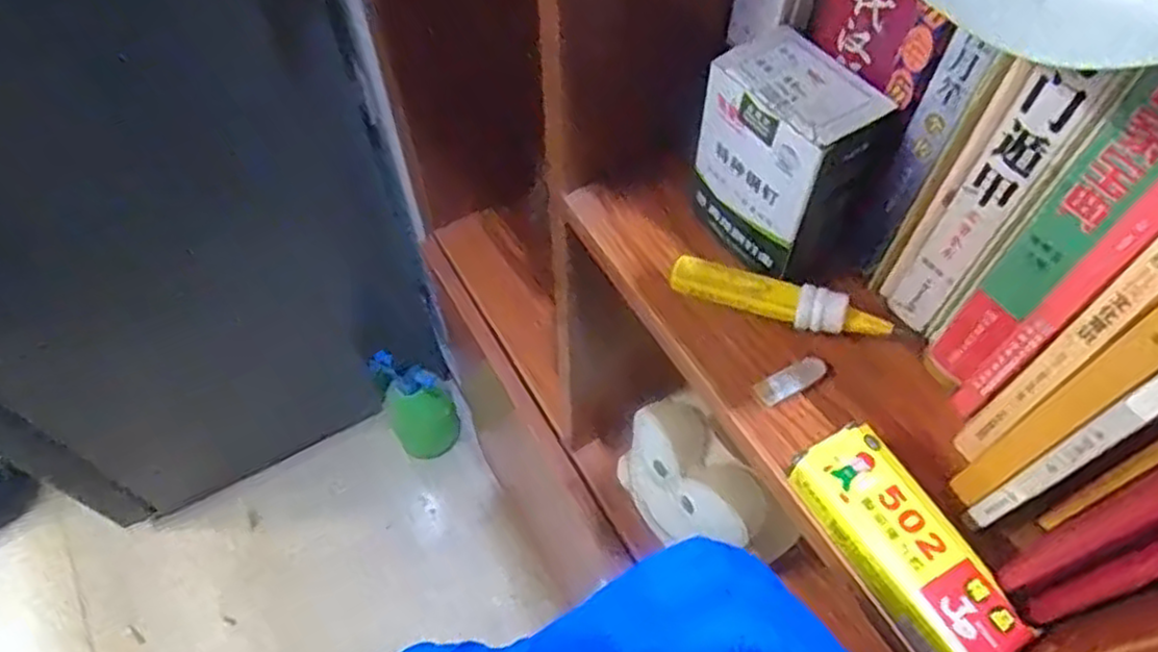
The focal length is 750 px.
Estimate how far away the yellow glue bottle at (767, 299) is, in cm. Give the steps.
Endpoints: (670, 268), (891, 333)
Actual span ≈ 11.4 cm
Apparent span = √((891 - 670)² + (333 - 268)²) = 230 px
Distance from the camera = focal length × actual span / apparent span = 750 × 11.4 / 230 = 37.2 cm
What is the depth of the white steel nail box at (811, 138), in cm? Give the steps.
Endpoints: (836, 59), (719, 240)
Actual span ≈ 10.5 cm
Apparent span = √((836 - 719)² + (240 - 59)²) = 216 px
Distance from the camera = focal length × actual span / apparent span = 750 × 10.5 / 216 = 36.5 cm
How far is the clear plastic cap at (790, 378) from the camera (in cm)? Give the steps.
Endpoints: (758, 399), (824, 361)
Actual span ≈ 3.7 cm
Apparent span = √((824 - 758)² + (399 - 361)²) = 76 px
Distance from the camera = focal length × actual span / apparent span = 750 × 3.7 / 76 = 36.5 cm
